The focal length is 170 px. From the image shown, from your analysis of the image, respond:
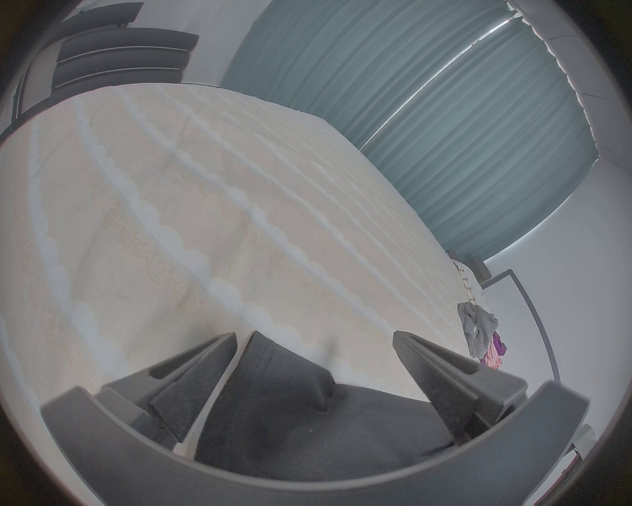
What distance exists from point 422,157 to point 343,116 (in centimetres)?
74.1

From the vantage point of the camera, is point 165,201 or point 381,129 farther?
point 381,129

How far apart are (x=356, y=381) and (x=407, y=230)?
54.8cm

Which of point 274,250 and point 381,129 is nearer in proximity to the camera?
point 274,250

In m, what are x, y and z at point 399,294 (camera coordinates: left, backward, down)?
(-0.143, -0.267, 0.069)

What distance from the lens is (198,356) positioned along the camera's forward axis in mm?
59

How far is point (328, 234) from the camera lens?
0.744 feet

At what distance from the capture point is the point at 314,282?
0.169 m

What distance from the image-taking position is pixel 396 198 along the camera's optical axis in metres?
0.817

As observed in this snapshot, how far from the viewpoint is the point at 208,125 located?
0.195 m

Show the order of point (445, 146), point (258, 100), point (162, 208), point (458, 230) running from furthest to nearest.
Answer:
point (458, 230) > point (445, 146) > point (258, 100) > point (162, 208)

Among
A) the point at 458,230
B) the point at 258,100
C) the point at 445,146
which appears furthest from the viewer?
the point at 458,230

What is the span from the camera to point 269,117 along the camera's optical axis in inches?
14.36

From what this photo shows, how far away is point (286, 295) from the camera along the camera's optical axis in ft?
0.462

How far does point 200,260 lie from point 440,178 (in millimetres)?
1704

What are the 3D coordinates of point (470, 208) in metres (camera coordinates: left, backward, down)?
(-1.424, -1.204, -0.420)

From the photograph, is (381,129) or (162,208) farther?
(381,129)

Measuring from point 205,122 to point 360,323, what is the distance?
357 mm

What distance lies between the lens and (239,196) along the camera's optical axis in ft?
0.530

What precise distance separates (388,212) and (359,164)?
1.066 feet

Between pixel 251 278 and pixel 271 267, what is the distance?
0.022m

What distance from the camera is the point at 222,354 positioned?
74mm

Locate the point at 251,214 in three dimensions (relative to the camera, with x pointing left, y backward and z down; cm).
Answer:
(6.3, -15.9, -3.9)
